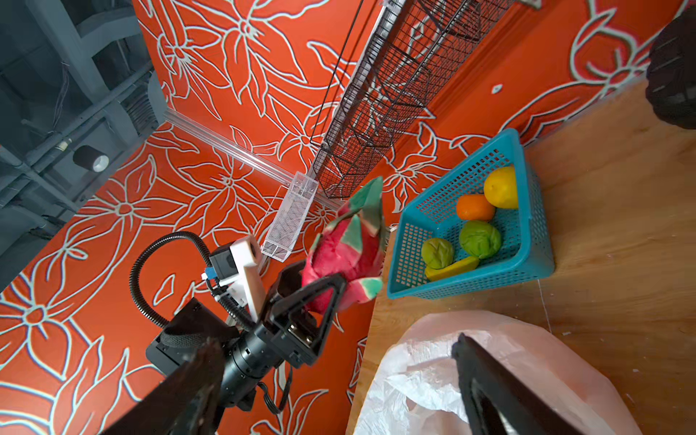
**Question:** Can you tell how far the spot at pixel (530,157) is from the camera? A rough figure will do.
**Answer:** 20 inches

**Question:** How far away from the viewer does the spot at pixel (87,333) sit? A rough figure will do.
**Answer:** 24 inches

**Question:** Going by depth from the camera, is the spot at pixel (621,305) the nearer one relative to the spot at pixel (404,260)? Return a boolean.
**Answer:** true

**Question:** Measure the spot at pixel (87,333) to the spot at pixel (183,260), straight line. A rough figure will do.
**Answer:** 10 inches

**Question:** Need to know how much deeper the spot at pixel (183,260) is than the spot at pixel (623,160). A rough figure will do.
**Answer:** 15 inches

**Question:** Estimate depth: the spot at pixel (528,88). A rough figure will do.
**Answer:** 18 inches

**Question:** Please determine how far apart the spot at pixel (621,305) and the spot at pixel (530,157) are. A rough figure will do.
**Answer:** 12 inches

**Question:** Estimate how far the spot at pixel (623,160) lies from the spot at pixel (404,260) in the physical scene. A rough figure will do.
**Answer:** 17 inches

